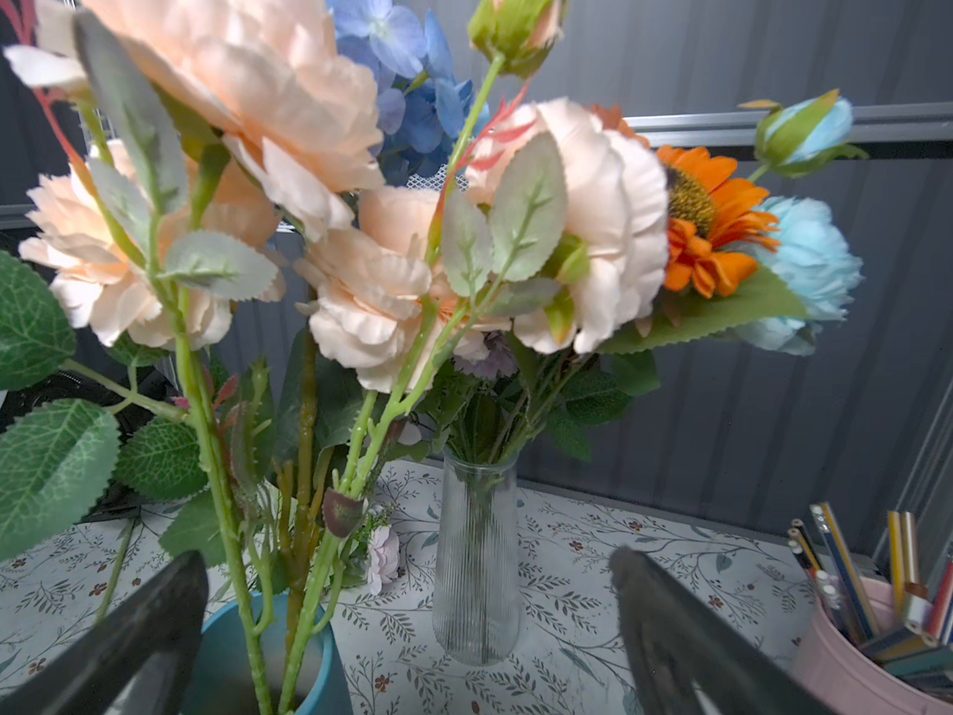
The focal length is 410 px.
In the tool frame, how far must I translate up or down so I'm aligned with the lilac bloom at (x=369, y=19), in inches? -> It's 4.6 in up.
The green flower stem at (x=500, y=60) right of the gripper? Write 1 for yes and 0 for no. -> 1
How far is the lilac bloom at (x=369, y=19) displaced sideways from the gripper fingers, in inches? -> For the lilac bloom at (x=369, y=19): 0.8 in left.
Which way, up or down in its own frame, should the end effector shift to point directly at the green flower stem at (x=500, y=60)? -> Move the gripper up.
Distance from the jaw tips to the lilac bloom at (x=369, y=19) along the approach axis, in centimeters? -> Around 11.8 cm to go.
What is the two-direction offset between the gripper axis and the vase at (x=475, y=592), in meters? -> Move the gripper 0.050 m right and 0.268 m down.
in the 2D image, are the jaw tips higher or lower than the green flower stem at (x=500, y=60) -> In the 2D image, the jaw tips appear lower than the green flower stem at (x=500, y=60).
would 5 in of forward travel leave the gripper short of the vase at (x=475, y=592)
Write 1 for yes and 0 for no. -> 1
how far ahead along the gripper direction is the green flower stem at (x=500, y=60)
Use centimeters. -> Something like 8.4 cm.
